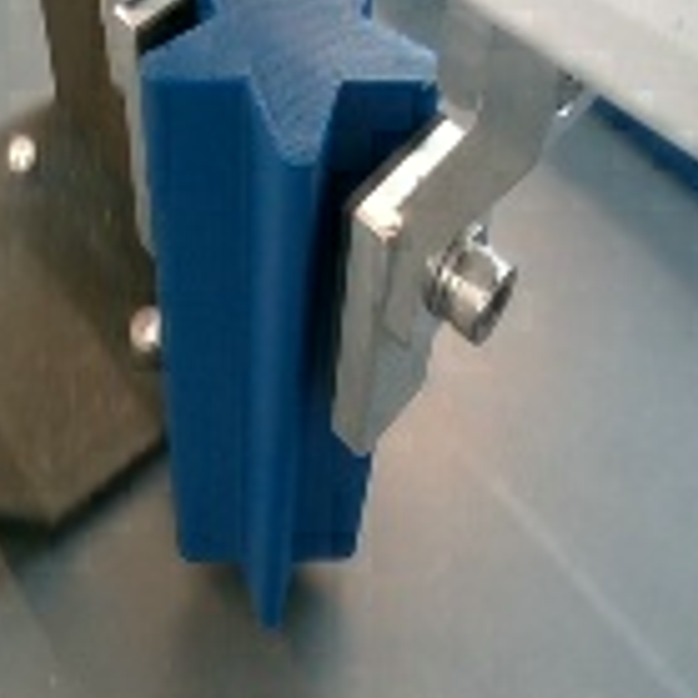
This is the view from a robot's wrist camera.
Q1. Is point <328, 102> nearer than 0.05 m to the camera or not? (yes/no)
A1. No.

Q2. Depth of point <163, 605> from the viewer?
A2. 0.187 m.

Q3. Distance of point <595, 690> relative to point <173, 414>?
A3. 0.113 m.

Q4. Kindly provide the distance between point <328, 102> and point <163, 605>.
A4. 0.112 m.

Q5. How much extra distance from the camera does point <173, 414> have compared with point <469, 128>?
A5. 0.038 m.

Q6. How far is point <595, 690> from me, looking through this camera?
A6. 0.189 m.

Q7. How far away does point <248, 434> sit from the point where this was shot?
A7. 0.146 m.

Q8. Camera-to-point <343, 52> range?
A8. 0.121 m.

